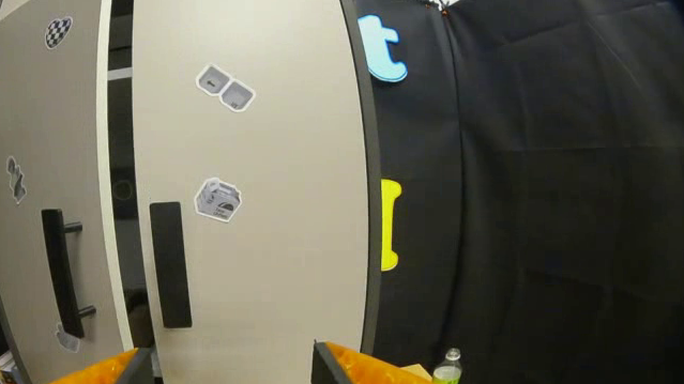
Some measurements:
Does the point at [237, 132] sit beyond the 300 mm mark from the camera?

Yep.

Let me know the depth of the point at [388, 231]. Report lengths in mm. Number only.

1123

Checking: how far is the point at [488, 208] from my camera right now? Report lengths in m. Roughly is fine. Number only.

1.12

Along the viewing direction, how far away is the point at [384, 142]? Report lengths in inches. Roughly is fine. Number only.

44

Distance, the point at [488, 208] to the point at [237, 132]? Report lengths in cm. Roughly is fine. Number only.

100

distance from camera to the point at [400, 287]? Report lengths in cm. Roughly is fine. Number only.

115

